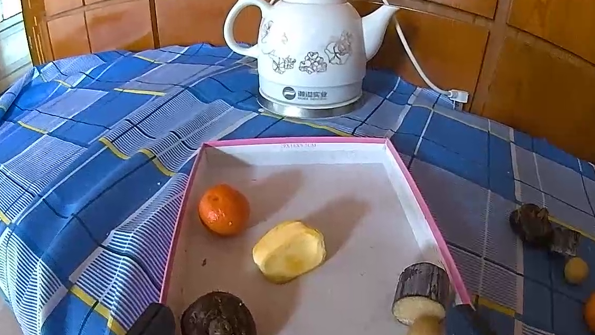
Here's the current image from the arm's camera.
What gripper opening do I need for the peeled yellow fruit near <292, 248>? 4.8 centimetres
Edge to edge, how wide is the small orange mandarin near <225, 210>? 3.9 centimetres
Checking: how far is the peeled yellow fruit near <292, 248> from my camera right now? 21.9 centimetres
